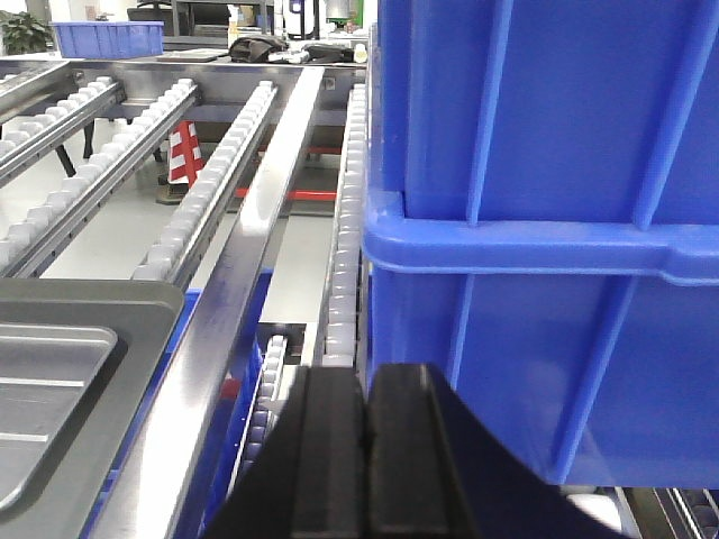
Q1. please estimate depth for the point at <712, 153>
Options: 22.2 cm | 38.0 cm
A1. 22.2 cm

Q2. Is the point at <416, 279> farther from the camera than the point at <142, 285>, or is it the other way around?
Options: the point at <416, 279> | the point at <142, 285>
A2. the point at <142, 285>

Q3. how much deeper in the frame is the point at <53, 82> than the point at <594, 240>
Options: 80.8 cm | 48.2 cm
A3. 80.8 cm

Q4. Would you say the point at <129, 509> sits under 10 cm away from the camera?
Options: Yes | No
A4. No

